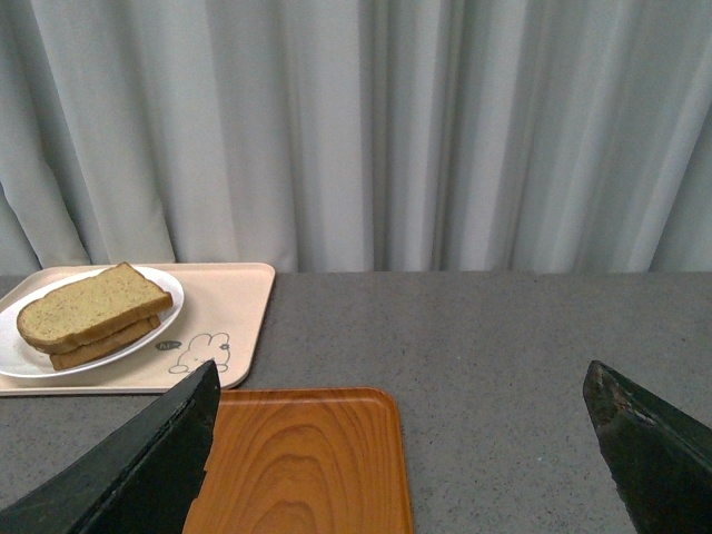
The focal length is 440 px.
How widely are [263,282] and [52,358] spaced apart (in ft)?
0.952

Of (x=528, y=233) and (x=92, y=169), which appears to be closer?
(x=92, y=169)

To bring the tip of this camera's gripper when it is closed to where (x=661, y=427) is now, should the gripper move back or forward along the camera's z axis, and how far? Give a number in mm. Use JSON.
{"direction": "back", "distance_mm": 24}

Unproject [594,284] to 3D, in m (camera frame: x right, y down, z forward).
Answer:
(0.366, 0.019, 0.677)

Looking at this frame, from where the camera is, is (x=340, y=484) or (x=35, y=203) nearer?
(x=340, y=484)

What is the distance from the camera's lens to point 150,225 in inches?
26.06

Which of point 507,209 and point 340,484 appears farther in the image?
point 507,209

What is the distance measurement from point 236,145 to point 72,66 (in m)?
0.209

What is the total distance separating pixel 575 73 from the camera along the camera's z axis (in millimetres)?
590

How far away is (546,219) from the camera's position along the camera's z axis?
69.4 cm

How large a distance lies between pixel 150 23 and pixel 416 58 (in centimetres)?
33.3

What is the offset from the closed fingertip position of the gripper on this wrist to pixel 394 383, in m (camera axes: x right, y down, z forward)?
(0.034, 0.101, 0.393)

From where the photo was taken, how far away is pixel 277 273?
0.717m

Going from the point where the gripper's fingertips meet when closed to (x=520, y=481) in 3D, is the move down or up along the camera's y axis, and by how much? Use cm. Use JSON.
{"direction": "down", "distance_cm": 16.1}

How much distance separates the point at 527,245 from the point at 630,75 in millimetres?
274

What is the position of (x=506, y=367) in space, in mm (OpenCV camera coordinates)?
(174, 111, 513)

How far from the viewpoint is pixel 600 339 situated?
55.6cm

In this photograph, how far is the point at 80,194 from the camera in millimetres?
647

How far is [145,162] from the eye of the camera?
0.617 m

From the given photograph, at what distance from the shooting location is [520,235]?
28.45 inches

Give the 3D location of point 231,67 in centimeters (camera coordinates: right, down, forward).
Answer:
(-15.6, -25.7, 55.1)

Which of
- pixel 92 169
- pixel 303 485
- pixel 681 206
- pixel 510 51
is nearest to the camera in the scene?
pixel 303 485

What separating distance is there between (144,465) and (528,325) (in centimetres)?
58.0

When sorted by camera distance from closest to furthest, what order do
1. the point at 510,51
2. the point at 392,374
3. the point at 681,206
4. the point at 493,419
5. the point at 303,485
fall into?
the point at 303,485 < the point at 493,419 < the point at 392,374 < the point at 510,51 < the point at 681,206

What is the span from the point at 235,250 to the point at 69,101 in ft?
0.940

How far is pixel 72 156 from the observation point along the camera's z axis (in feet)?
2.020

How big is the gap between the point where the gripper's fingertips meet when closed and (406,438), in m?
0.357
